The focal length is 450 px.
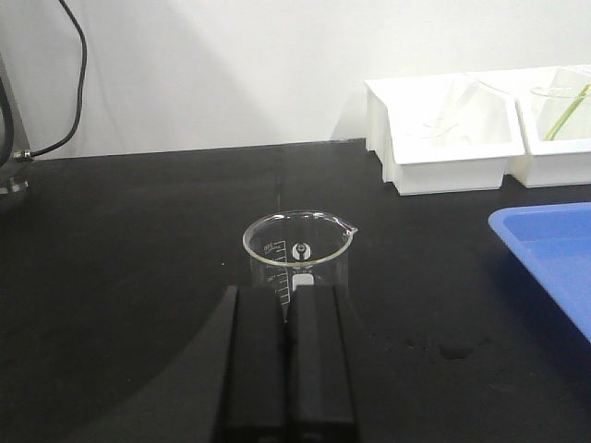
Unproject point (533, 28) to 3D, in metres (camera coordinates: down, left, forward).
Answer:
(-0.291, -0.410, 0.753)

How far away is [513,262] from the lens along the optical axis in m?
0.443

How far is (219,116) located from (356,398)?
766 millimetres

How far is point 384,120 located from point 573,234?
0.258m

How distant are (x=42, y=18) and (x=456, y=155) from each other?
2.164ft

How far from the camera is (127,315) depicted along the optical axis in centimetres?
41.2

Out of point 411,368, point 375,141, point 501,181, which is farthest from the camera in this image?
point 375,141

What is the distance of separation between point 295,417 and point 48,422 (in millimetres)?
311

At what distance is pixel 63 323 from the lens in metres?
0.409

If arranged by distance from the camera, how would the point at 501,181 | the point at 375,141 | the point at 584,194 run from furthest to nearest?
the point at 375,141 > the point at 501,181 > the point at 584,194

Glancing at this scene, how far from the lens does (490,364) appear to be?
33.2cm

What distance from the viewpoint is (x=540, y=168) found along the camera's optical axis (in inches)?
22.29

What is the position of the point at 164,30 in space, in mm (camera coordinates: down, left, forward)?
(-284, 193, 747)

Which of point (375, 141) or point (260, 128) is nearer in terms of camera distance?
point (375, 141)

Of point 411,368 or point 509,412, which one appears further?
point 411,368

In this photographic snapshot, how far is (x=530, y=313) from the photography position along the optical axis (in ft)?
1.239

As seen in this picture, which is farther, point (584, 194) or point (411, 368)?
point (584, 194)

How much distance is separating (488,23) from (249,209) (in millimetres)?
508

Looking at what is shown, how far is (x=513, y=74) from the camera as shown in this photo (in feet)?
2.365

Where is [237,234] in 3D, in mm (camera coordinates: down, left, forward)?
(35, 53, 532)

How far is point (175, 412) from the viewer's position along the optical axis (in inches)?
2.71

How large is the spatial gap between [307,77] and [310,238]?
1.624 feet

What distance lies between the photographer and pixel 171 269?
474 mm
